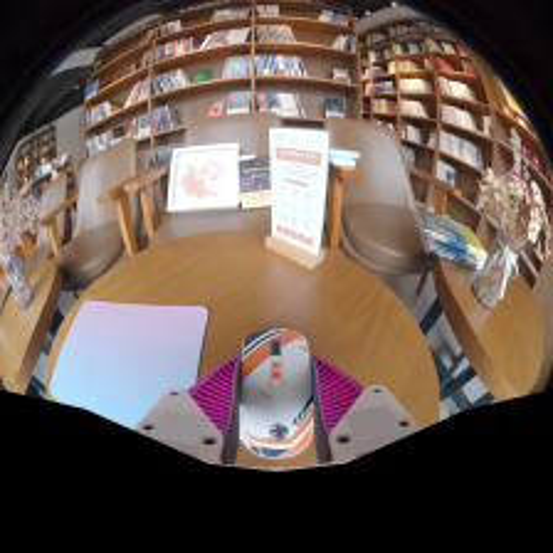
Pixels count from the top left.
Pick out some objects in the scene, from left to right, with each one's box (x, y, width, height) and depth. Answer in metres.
1. pink blue mouse pad: [49, 301, 158, 129], 0.202 m
2. brown leather chair: [148, 111, 133, 136], 0.774 m
3. white framed picture: [168, 143, 71, 69], 0.769 m
4. stack of books: [227, 91, 25, 23], 1.239 m
5. pink blue mouse pad: [239, 328, 75, 131], 0.122 m
6. stack of books: [257, 91, 49, 25], 1.275 m
7. brown leather chair: [326, 118, 108, 156], 0.716 m
8. stack of books: [328, 148, 32, 20], 0.550 m

